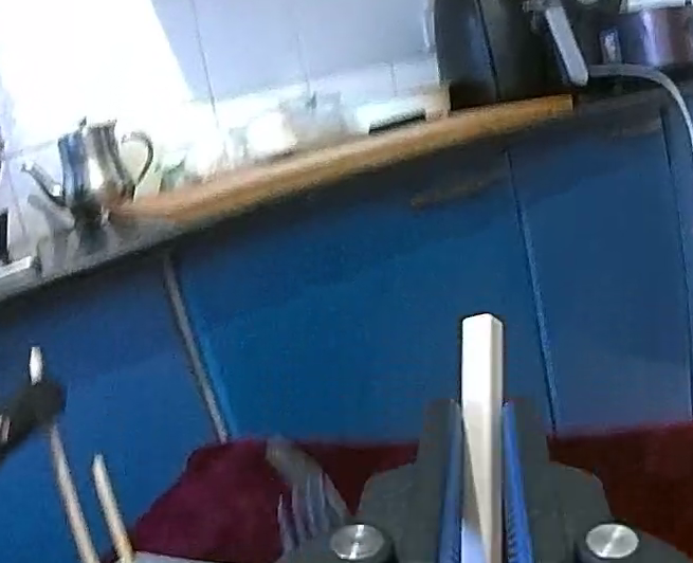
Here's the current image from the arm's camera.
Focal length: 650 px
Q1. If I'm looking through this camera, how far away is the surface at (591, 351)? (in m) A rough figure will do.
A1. 0.97

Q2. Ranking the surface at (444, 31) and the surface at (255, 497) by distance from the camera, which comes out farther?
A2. surface at (444, 31)

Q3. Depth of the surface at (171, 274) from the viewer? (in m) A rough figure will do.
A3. 0.65

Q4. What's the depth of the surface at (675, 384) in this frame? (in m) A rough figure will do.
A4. 1.11

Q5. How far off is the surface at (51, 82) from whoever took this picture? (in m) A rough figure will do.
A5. 1.01

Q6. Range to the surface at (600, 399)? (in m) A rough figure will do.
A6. 1.00

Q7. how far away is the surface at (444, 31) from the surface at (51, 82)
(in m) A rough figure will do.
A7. 0.73

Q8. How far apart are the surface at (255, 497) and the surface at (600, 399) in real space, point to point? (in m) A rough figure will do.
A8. 0.71

